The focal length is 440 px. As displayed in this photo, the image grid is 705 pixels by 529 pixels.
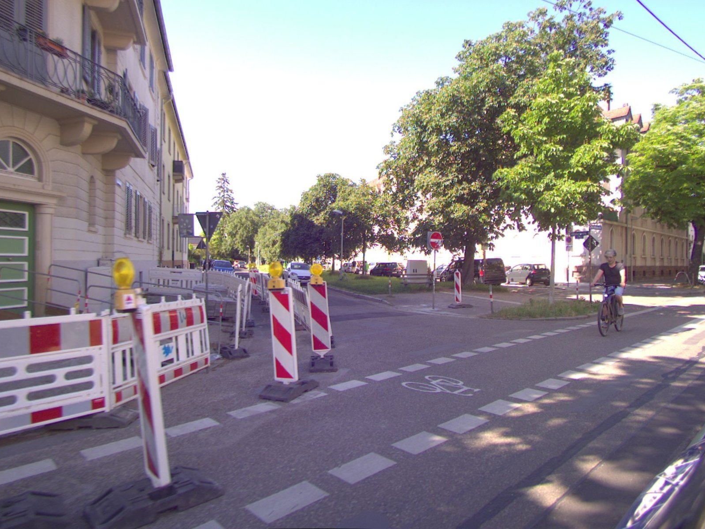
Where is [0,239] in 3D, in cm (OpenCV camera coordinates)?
(-697, -48, 816)

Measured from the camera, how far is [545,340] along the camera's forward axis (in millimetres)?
8750

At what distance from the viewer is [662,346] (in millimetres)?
8228

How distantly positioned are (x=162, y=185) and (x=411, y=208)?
15.6m

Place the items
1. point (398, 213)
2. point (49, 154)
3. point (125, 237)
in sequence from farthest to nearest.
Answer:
point (398, 213)
point (125, 237)
point (49, 154)

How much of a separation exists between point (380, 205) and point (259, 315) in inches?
753

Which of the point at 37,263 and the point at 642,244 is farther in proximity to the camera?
the point at 642,244

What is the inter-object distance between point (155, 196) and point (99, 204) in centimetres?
994

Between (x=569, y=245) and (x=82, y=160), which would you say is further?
(x=569, y=245)

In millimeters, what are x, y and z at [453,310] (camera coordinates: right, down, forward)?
(3270, 1452, 14611)

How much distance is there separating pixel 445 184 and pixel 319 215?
19.2 m

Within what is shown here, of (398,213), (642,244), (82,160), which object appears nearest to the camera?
(82,160)

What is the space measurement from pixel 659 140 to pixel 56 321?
32.0 meters

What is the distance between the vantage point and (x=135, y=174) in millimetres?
15532

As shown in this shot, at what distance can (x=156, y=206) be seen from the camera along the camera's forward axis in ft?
76.6

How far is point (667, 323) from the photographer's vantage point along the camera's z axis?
11.4 metres

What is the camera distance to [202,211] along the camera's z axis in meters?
10.8

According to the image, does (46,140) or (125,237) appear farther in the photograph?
(125,237)

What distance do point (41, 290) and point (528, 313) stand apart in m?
12.5

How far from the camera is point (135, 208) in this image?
1552 centimetres

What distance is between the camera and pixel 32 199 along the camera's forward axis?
27.8ft

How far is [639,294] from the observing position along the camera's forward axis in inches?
868

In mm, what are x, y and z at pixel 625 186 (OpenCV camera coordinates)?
(16788, -4652, 28349)
